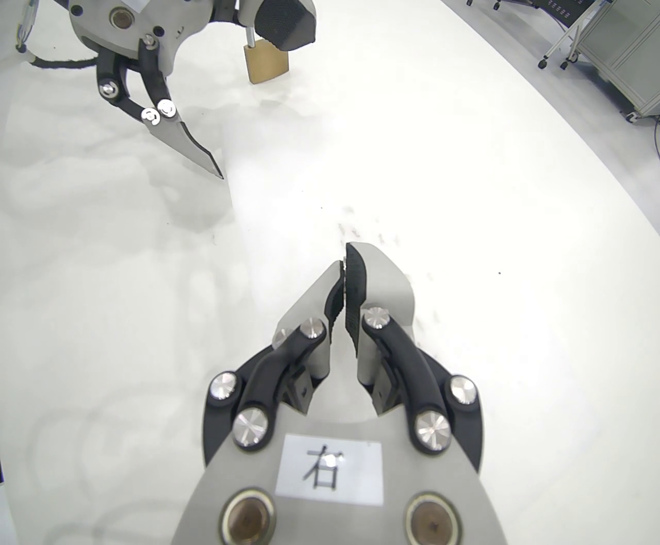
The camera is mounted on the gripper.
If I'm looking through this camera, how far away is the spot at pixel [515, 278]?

18.8 centimetres

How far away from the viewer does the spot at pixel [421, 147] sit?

23.3 centimetres

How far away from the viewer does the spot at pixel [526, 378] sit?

15.8 centimetres

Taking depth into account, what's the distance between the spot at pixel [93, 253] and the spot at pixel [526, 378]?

31.0 centimetres

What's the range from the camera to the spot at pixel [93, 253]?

16.2 centimetres

